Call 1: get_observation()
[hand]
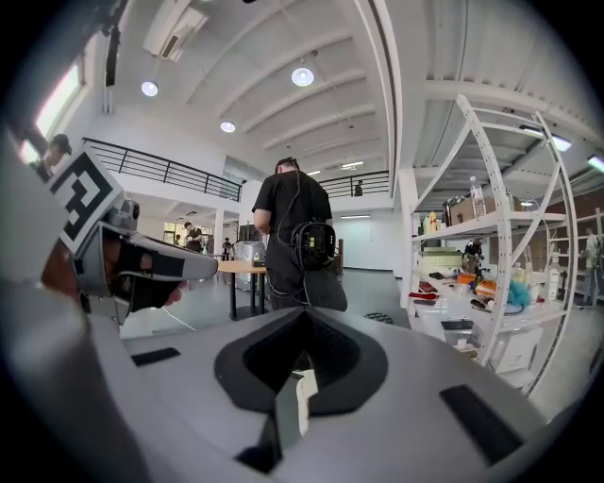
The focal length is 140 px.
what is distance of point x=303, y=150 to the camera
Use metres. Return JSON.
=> {"estimate_m": 6.12}
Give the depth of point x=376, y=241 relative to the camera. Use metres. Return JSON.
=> {"estimate_m": 5.14}
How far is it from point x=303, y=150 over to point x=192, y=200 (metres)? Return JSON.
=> {"estimate_m": 5.15}
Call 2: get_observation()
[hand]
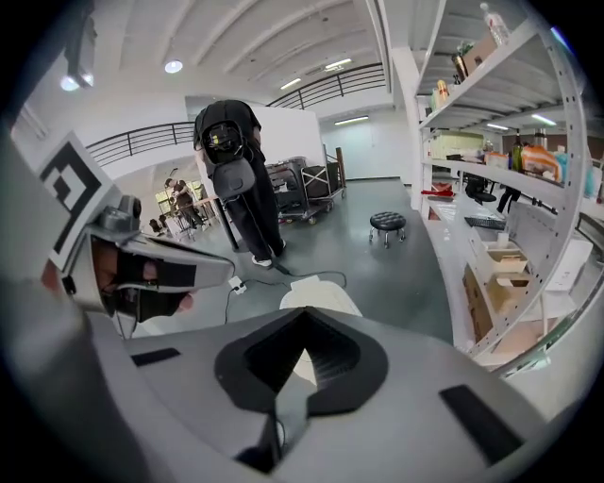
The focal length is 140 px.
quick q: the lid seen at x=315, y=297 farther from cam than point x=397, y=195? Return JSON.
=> {"estimate": false}
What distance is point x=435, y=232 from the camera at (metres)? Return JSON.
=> {"estimate_m": 1.35}
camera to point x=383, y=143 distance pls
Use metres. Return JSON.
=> {"estimate_m": 3.86}
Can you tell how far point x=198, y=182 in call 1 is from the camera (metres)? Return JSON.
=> {"estimate_m": 4.43}
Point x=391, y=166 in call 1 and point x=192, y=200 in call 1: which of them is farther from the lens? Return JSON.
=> {"estimate": "point x=192, y=200 in call 1"}
